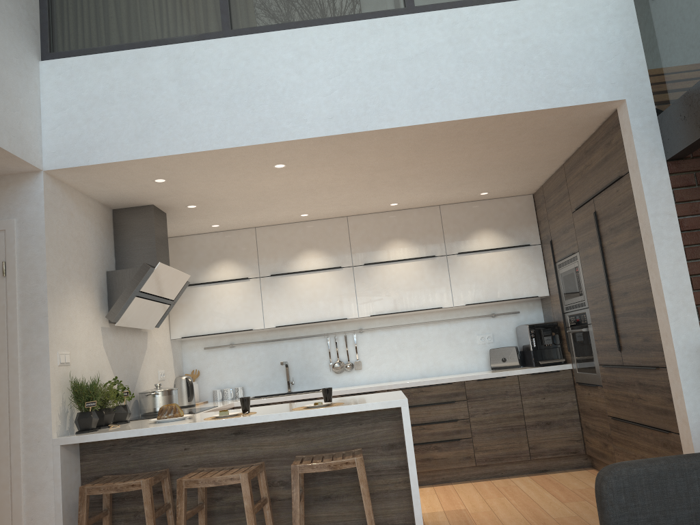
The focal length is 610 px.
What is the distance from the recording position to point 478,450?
16.4 feet

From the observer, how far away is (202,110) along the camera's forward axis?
3.62 metres

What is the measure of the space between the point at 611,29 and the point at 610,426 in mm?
2687

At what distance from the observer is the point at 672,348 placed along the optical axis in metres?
3.32

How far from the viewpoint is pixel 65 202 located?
12.6 feet

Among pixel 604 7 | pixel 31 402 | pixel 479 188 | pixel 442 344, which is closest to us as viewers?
pixel 31 402

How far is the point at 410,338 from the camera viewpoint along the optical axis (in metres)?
5.74

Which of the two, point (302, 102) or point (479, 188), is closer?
point (302, 102)

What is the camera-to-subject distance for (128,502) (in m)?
3.51

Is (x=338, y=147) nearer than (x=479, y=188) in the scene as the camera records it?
Yes

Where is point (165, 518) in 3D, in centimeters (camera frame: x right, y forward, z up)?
(-106, 348, -147)

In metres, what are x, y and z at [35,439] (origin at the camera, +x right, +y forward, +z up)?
(-1.75, 3.36, -0.98)

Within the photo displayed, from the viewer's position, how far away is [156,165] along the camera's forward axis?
372 centimetres

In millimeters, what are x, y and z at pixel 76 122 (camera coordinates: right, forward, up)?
(-1644, 3640, 843)

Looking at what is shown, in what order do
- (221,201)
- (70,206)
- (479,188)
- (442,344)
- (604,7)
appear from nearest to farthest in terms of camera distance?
(604,7), (70,206), (221,201), (479,188), (442,344)

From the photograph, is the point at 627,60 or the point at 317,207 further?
the point at 317,207

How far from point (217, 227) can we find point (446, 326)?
2313 millimetres

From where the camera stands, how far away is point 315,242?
5593mm

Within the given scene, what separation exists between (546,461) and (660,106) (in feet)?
9.67

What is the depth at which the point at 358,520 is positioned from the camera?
3439 mm

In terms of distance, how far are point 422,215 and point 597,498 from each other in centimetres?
378

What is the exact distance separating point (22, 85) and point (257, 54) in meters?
1.35

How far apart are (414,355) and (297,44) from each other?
3.14 m
